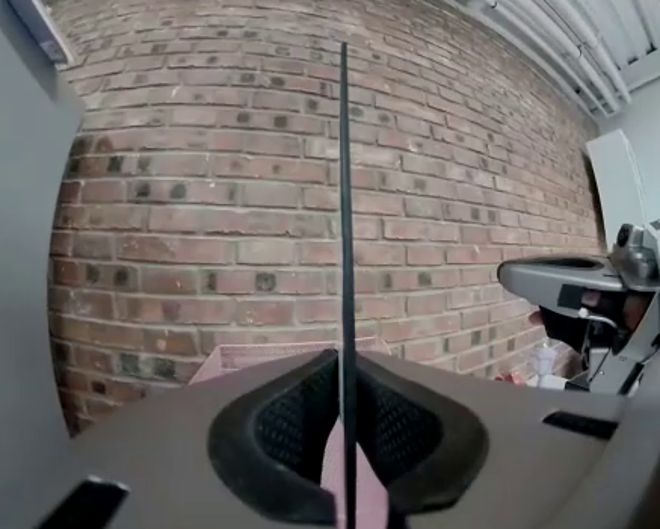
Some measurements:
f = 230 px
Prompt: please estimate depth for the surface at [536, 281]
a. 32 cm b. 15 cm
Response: b. 15 cm

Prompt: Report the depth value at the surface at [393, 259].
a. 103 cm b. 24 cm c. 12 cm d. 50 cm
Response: d. 50 cm

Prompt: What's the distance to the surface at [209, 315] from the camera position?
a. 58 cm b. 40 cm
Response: b. 40 cm

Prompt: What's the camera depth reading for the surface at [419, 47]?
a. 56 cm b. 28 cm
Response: a. 56 cm

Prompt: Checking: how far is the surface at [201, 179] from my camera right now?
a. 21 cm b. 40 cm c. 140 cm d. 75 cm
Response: b. 40 cm

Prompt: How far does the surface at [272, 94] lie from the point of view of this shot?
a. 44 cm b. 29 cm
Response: a. 44 cm

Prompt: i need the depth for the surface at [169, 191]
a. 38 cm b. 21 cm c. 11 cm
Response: a. 38 cm

